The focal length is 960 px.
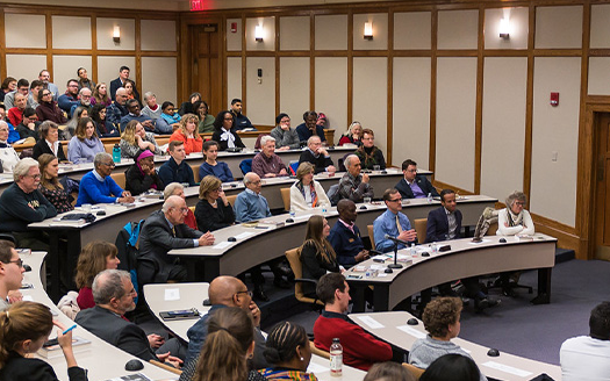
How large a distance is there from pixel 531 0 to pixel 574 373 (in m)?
9.35

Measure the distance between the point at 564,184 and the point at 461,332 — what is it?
194 inches

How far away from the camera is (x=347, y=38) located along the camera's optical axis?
650 inches

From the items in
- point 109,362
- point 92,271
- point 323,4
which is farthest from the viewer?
point 323,4

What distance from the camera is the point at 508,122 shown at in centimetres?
1407

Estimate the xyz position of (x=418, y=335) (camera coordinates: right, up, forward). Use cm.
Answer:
(75, -95, 628)

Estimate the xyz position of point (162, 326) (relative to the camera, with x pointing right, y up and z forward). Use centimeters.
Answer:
(-127, -121, 848)

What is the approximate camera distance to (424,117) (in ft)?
50.5

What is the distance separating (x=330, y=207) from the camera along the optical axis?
37.7 feet

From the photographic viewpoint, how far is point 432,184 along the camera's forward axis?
15.3m

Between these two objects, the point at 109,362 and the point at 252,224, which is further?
the point at 252,224

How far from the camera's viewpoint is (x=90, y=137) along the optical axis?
477 inches

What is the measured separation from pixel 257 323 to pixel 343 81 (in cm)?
1096

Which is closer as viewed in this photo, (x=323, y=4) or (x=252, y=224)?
(x=252, y=224)

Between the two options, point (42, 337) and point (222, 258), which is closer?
point (42, 337)

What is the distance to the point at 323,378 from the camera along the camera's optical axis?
194 inches

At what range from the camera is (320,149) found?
1366 centimetres

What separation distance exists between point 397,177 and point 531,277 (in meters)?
2.69

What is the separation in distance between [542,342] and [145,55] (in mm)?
13072

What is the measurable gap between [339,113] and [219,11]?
387 cm

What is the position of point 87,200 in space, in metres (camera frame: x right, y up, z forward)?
(-2.31, -0.11, 10.28)

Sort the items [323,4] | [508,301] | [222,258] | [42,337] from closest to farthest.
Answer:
[42,337] → [222,258] → [508,301] → [323,4]

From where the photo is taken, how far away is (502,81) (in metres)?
14.1
